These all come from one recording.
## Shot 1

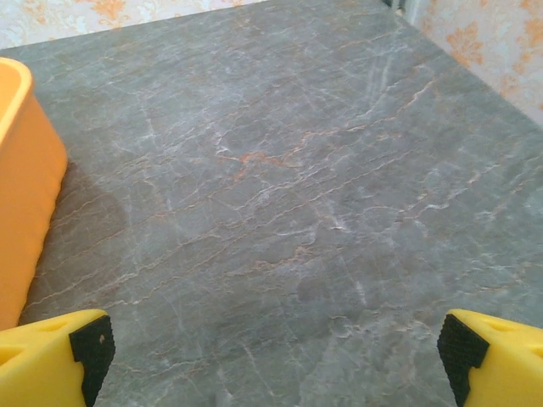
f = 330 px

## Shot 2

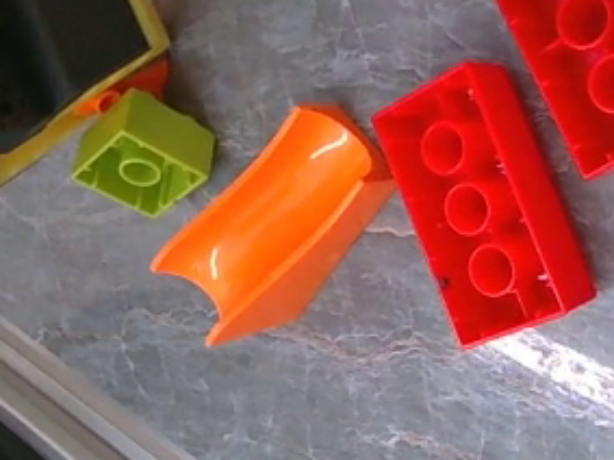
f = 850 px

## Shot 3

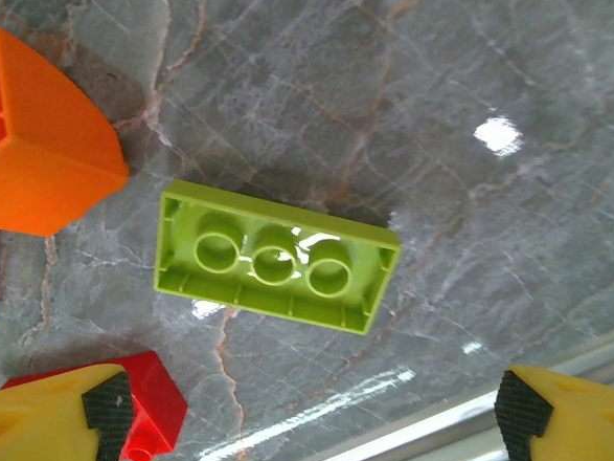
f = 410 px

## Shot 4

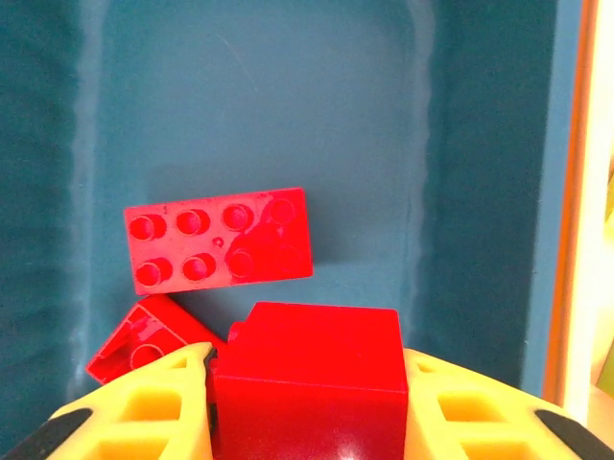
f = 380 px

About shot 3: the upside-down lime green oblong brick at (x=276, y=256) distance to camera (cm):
11.9
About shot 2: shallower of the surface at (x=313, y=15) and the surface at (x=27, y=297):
surface at (x=313, y=15)
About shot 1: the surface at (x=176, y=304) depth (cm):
16.8
